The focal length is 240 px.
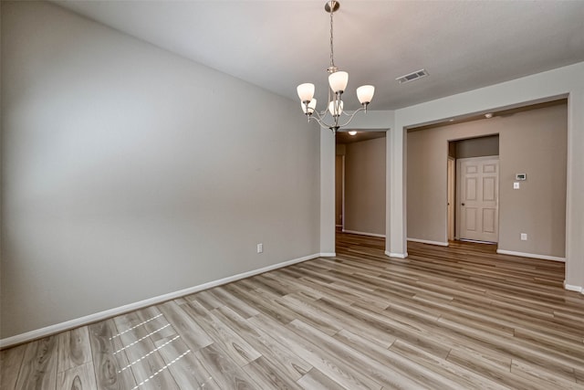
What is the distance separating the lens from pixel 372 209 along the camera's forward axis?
6.60m

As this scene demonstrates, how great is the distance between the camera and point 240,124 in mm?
3219

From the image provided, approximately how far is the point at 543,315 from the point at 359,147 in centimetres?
527

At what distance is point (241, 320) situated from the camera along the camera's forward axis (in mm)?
2205

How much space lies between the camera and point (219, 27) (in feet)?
7.36

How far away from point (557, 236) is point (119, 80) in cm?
677

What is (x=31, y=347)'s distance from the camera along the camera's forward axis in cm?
182

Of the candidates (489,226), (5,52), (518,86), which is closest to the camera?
(5,52)

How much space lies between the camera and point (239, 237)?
322 cm

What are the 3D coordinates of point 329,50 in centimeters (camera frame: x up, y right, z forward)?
(156, 41, 256)

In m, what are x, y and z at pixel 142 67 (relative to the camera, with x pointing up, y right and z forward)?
(1.31, -1.53, 2.43)

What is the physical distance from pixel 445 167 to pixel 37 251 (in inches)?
258

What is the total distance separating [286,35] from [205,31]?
78 cm

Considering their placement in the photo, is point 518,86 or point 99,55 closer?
point 99,55

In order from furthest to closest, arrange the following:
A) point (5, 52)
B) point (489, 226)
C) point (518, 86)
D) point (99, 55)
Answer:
point (489, 226), point (518, 86), point (99, 55), point (5, 52)

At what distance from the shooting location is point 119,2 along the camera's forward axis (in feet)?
6.46

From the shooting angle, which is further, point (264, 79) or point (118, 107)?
point (264, 79)

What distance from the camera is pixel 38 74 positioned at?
192 centimetres

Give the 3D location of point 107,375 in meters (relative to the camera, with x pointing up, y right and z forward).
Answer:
(-1.17, -1.20, 1.54)

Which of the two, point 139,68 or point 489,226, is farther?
point 489,226

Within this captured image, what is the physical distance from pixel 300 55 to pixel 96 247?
283 centimetres

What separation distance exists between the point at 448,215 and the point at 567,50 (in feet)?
12.3

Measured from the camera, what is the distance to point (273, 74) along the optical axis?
10.1ft
